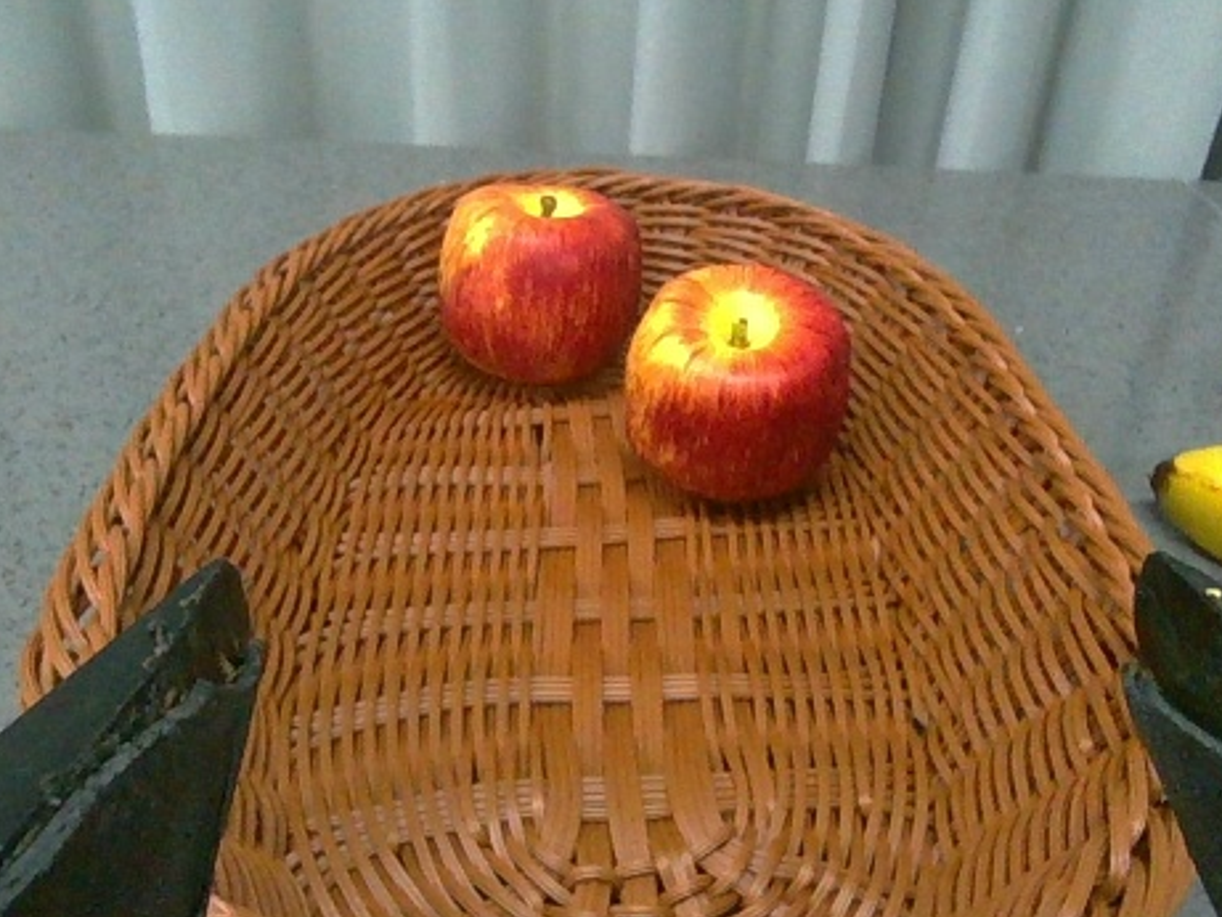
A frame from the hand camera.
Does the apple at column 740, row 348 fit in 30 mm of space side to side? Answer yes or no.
No.
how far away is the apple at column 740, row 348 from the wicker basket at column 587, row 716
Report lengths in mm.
108 mm or so.
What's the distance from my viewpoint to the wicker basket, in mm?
I'd say 263 mm.
